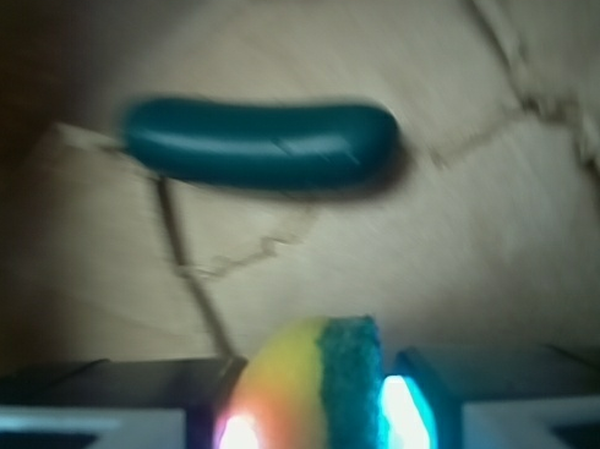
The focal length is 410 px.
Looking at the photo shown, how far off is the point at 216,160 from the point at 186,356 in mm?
60

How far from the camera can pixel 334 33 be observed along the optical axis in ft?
0.37

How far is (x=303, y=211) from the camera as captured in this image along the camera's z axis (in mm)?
112

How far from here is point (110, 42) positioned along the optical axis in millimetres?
127

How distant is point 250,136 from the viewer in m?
0.09

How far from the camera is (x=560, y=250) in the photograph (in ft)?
0.31

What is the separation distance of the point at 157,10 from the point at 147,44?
0.035 ft

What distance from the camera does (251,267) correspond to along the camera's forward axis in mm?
115

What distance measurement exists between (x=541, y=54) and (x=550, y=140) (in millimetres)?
21

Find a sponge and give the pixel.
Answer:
[307, 421]

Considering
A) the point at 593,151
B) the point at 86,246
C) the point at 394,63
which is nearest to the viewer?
the point at 593,151

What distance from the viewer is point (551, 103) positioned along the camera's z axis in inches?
3.70

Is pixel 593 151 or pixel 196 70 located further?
pixel 196 70

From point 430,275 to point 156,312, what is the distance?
8.1cm

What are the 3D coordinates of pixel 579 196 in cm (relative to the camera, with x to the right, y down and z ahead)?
(6.7, -0.7, 9.3)

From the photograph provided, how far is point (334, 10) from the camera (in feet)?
0.37

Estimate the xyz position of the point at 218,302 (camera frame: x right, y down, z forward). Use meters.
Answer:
(-0.024, 0.023, 0.117)
